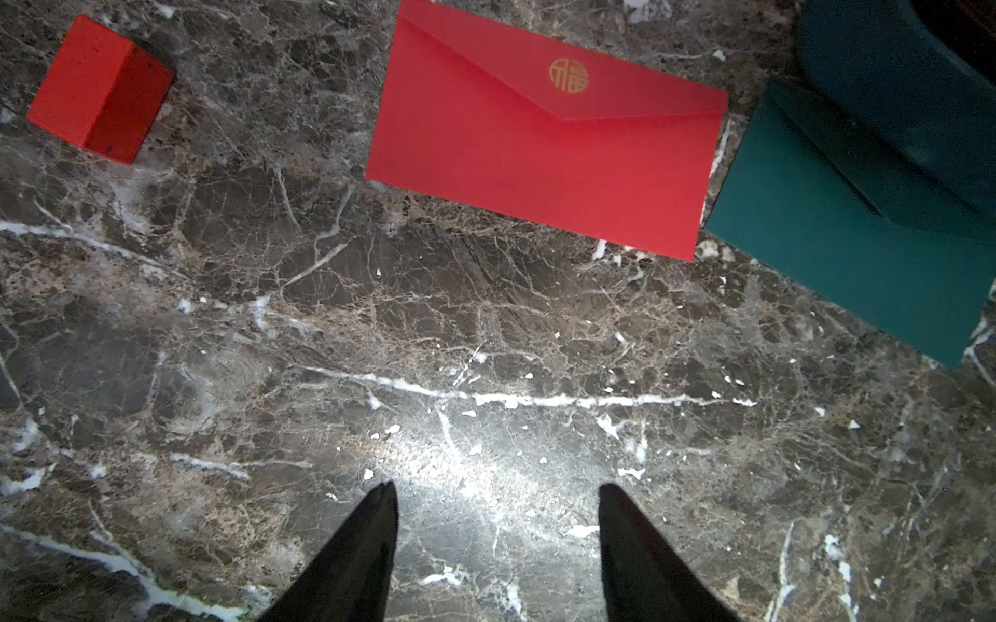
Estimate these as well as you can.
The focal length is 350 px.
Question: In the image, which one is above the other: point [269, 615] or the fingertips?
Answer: The fingertips.

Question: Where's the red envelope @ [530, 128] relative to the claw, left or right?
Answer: Right.

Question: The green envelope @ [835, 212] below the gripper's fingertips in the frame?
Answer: No.

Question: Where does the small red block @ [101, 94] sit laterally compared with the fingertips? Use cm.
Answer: 19.8 centimeters to the left.

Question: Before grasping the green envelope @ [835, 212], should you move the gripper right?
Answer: Yes.

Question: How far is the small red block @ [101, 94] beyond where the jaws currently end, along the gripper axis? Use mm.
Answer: Roughly 142 millimeters.

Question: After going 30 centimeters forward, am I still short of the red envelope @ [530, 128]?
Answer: No.

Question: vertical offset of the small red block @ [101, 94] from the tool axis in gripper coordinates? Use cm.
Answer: 9.7 centimeters up.

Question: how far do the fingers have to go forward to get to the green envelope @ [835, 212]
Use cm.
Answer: Roughly 18.2 centimeters.

